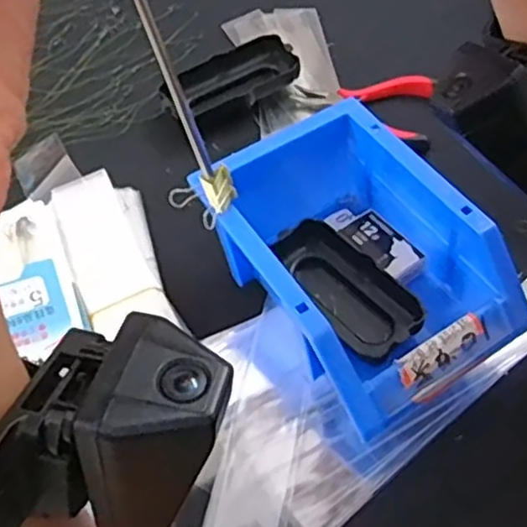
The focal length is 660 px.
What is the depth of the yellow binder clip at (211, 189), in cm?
37.4
